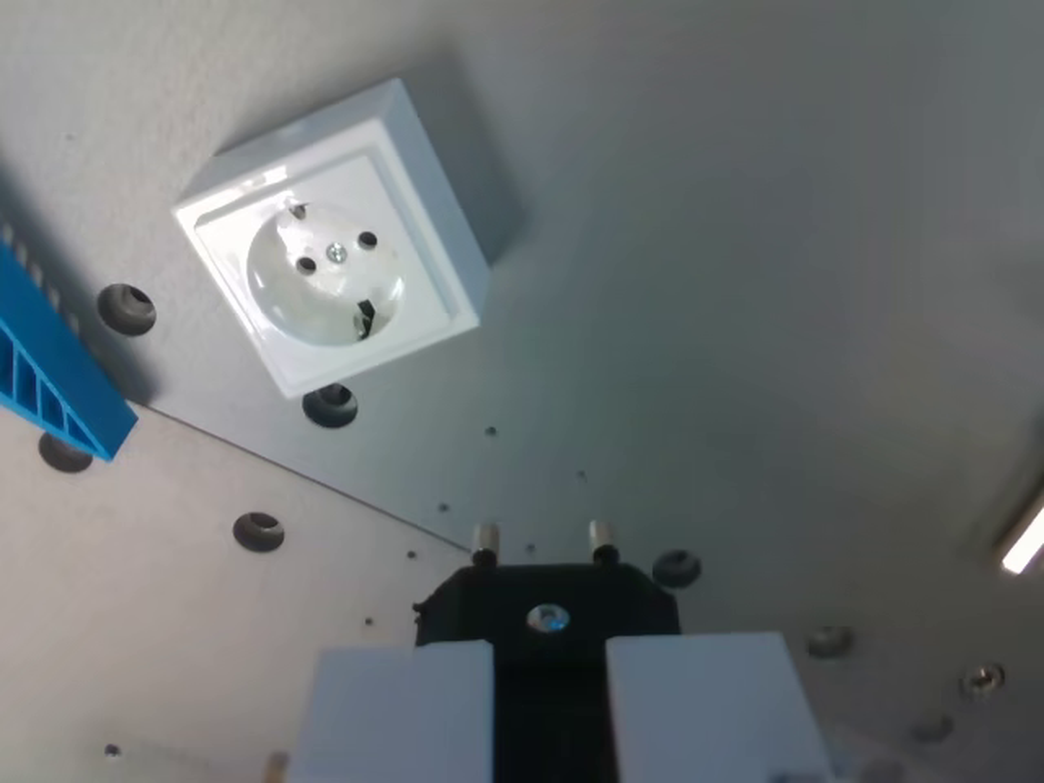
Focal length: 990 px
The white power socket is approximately 70 mm in width.
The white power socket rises 53 mm from the tabletop.
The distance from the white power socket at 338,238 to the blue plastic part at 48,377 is 100 mm.
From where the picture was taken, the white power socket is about 272 mm away.
